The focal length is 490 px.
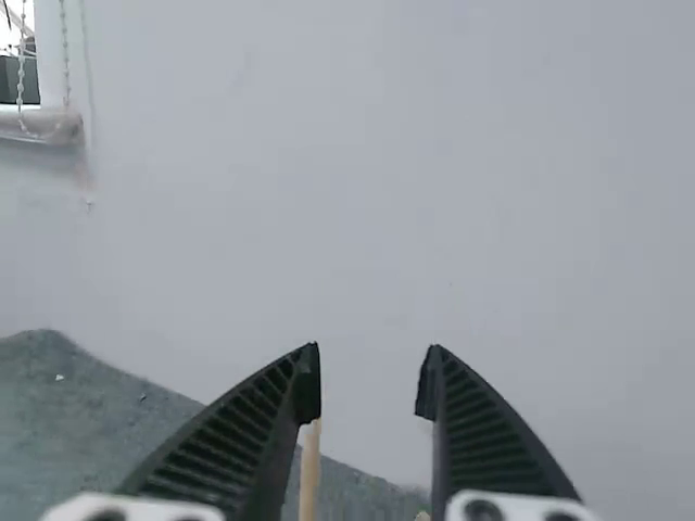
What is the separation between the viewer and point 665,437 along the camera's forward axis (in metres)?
0.314

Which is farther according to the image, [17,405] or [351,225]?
[17,405]

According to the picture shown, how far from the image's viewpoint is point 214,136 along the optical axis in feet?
1.354

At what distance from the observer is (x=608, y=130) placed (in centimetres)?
28.3

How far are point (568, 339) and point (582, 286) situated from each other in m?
0.038

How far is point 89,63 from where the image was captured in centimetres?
46.5

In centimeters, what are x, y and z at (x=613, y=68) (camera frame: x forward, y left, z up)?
(27.7, -15.1, 10.6)

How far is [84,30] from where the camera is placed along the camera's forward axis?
0.455m

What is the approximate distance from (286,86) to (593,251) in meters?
0.240

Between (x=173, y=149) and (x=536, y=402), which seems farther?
(x=173, y=149)

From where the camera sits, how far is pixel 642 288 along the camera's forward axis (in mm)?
298

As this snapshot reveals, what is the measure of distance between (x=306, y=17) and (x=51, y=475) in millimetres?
419

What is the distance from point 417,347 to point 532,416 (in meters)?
0.094

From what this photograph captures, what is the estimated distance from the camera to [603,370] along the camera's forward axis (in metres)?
0.321

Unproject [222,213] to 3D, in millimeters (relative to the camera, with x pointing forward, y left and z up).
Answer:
(432, 106, 39)

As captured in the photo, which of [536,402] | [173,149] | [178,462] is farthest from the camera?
[173,149]

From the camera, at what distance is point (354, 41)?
33.6 cm

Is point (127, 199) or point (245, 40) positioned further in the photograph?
point (127, 199)

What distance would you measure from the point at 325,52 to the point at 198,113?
0.131 metres

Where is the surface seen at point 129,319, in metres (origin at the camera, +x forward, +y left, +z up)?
(0.534, 0.231, -0.067)

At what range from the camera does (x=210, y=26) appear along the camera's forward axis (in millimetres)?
385

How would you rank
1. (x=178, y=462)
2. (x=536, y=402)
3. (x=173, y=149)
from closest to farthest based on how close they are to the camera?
(x=178, y=462)
(x=536, y=402)
(x=173, y=149)

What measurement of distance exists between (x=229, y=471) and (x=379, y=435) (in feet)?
1.201
